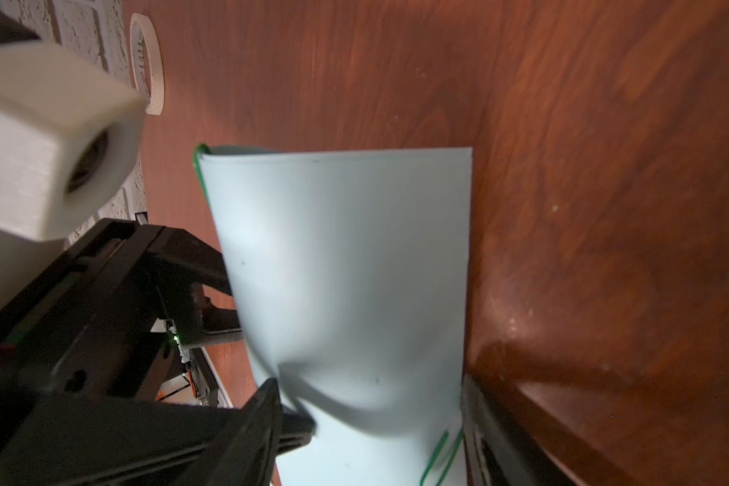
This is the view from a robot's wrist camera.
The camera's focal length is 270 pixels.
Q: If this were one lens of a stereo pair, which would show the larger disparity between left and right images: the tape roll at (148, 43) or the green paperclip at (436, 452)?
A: the green paperclip
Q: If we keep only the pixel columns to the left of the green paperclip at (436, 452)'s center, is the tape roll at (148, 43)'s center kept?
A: yes
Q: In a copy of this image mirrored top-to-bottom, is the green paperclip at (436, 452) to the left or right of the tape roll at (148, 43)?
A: right
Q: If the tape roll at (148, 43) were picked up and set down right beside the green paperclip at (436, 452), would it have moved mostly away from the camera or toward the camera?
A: toward the camera
